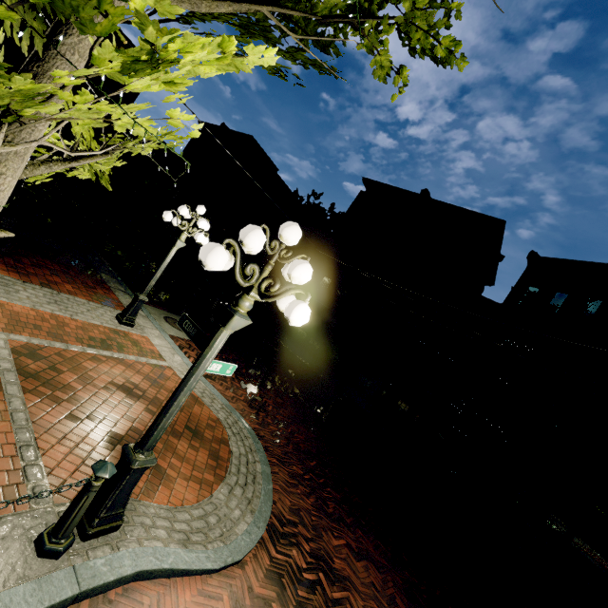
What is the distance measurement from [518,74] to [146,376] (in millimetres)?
109174

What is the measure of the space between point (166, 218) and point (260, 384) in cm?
622

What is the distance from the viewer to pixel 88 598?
2666 mm

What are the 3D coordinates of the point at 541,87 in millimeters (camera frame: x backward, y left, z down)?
(-74875, -58613, -53231)

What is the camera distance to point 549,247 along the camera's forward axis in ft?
246

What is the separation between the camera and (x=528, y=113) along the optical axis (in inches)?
3041

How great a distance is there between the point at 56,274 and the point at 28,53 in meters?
32.7

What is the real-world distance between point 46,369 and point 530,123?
106033mm

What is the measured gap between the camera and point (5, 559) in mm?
2461

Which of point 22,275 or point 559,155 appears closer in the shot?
point 22,275

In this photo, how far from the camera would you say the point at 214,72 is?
1.54 meters

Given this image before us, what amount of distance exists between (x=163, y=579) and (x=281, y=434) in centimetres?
504

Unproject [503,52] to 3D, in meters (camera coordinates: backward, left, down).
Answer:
(-78.00, -51.31, -64.47)

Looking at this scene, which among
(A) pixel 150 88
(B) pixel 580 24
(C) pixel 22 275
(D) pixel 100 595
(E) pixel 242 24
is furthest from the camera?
(B) pixel 580 24

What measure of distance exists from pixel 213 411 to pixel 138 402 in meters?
1.88

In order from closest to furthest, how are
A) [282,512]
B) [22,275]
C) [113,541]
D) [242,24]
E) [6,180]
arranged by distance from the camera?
[6,180] < [113,541] < [242,24] < [282,512] < [22,275]

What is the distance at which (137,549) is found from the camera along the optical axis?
3.13m

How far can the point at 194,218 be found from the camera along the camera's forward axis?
7.95 m

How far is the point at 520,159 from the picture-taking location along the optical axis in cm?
7912

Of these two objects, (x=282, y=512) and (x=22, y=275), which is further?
(x=22, y=275)

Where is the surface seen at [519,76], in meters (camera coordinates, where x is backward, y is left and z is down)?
(-77.12, -54.59, -57.72)

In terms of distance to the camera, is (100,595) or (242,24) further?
(242,24)

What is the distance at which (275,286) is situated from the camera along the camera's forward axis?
2990mm
